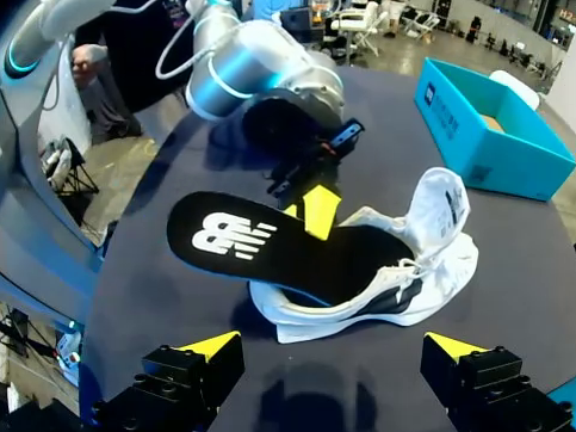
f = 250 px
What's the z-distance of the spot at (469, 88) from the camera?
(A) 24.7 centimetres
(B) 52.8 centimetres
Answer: (B)
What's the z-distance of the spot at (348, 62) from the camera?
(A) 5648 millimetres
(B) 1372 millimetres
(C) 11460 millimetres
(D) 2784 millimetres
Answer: (D)
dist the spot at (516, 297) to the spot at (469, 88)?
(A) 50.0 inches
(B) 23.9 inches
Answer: (B)
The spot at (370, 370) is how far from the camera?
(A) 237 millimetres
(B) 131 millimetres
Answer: (A)
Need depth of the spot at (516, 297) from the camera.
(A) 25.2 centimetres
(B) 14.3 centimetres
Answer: (A)
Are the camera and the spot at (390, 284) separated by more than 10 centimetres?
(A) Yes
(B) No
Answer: (A)
